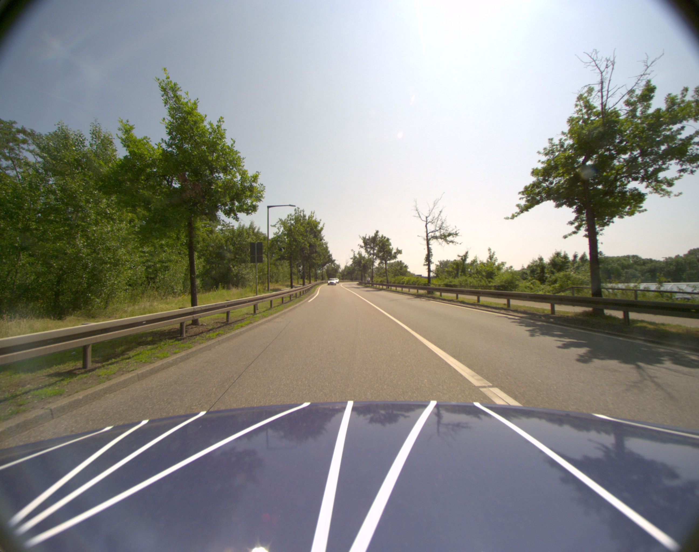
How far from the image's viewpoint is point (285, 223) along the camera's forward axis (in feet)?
56.1

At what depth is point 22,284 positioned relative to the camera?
8.71 metres

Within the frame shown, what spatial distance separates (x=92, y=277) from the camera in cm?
1021

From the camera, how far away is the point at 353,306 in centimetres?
1394

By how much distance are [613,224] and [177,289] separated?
19.7 meters

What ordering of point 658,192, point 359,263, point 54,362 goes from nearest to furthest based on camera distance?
1. point 54,362
2. point 658,192
3. point 359,263

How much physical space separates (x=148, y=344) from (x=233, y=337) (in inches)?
72.6

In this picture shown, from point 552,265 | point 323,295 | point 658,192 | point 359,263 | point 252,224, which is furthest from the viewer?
point 359,263

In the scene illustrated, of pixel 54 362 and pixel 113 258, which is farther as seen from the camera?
pixel 113 258

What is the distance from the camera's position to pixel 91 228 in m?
10.4

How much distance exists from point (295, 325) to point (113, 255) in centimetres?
816

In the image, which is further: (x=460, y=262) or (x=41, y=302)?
(x=460, y=262)

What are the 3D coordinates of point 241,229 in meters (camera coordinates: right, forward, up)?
(-10.30, 23.09, 4.63)

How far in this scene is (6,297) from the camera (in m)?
8.76

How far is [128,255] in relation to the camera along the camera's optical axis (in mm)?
11449

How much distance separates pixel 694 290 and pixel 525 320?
6.37m

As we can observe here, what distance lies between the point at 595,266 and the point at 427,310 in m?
6.08

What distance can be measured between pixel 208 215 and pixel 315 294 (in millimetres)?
16823

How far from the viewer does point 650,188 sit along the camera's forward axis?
23.9 feet

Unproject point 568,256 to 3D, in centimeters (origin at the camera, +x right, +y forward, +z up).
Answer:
(1494, 1685, 154)

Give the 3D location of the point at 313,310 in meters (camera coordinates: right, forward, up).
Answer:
(-1.90, 12.49, -1.63)

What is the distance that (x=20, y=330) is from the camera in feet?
21.7

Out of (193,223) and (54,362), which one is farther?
(193,223)
